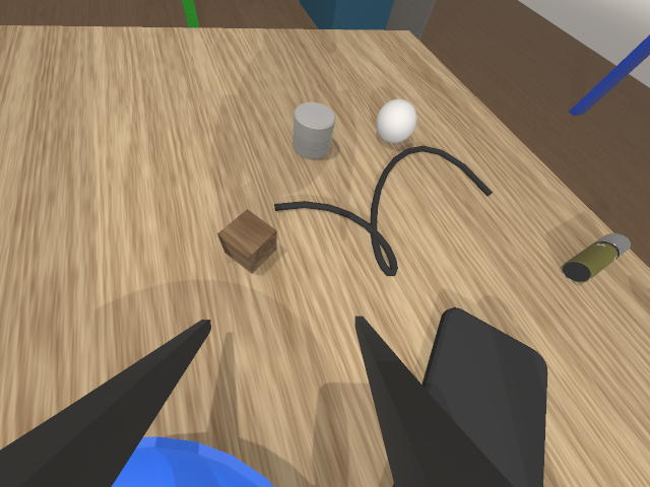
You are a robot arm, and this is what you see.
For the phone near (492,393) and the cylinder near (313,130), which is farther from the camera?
I think the cylinder.
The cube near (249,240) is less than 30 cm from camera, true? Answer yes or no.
Yes
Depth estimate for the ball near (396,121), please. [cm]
That's 22.3 cm.
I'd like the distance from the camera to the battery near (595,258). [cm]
It's roughly 19.5 cm from the lens.
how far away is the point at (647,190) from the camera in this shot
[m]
1.809 m or so.
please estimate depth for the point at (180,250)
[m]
The point at (180,250) sits about 0.164 m away.
